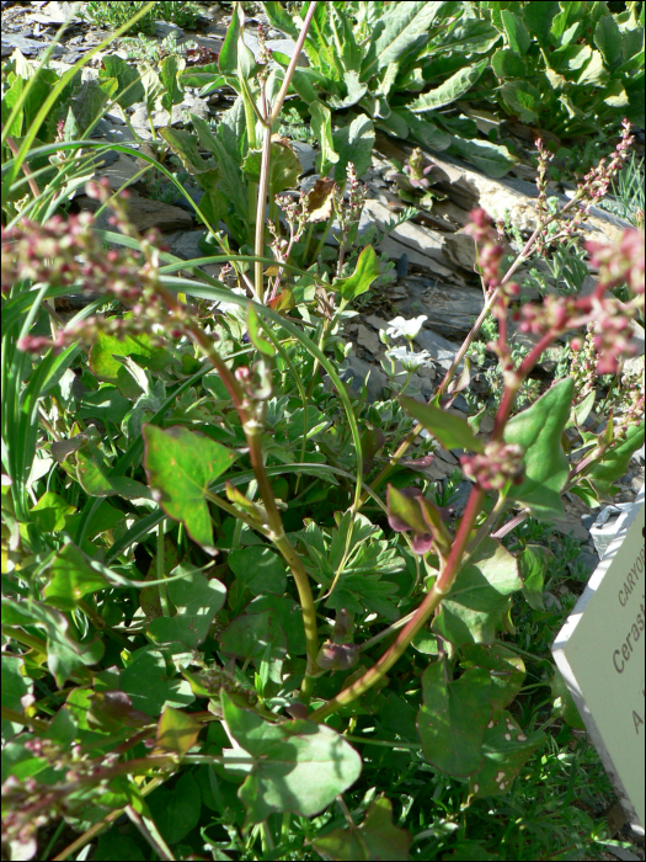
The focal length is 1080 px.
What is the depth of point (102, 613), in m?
0.37
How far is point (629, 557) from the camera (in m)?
0.37
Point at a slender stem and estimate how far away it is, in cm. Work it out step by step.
Position in the image: (417, 618)
Endpoints: (321, 719), (484, 493)
Span in pixels = √((484 - 321)² + (719 - 493)²) = 279 px
Actual span ≈ 7.9 cm
Depth = focal length · actual span / span in pixels = 1080 · 7.9 / 279 = 30.6 cm
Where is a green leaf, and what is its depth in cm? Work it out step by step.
Position in the image: (289, 764)
Endpoints: (227, 728), (347, 788)
Span in pixels = √((347 - 227)² + (788 - 728)²) = 134 px
Actual span ≈ 3.6 cm
Depth = focal length · actual span / span in pixels = 1080 · 3.6 / 134 = 29.0 cm
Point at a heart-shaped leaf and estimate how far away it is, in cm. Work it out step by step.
Position in the image: (543, 451)
Endpoints: (537, 517), (548, 389)
Span in pixels = √((548 - 537)² + (517 - 389)²) = 128 px
Actual span ≈ 3.4 cm
Depth = focal length · actual span / span in pixels = 1080 · 3.4 / 128 = 28.7 cm
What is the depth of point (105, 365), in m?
0.38
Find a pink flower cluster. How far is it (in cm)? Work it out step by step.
Position in the image: (495, 466)
Endpoints: (464, 471), (522, 461)
Span in pixels = √((522 - 464)² + (471 - 461)²) = 59 px
Actual span ≈ 1.4 cm
Depth = focal length · actual span / span in pixels = 1080 · 1.4 / 59 = 25.6 cm
